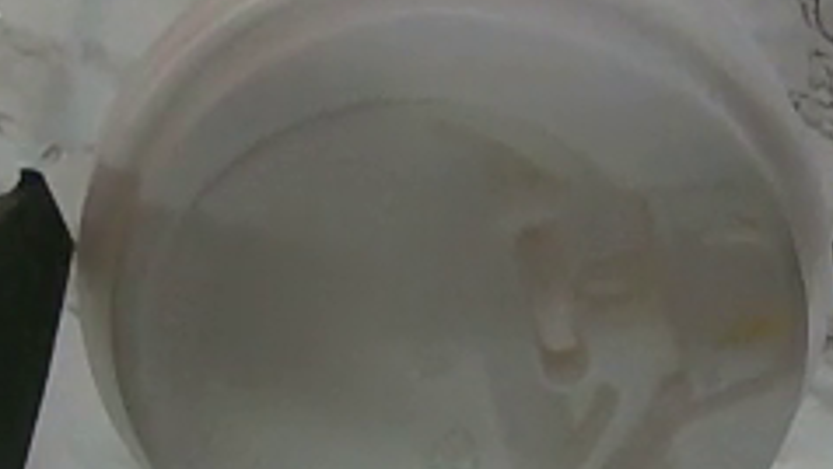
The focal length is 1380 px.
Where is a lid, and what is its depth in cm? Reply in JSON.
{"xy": [449, 306], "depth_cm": 15.2}
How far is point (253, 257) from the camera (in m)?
0.150
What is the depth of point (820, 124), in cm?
27.6
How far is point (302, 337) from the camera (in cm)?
15.3
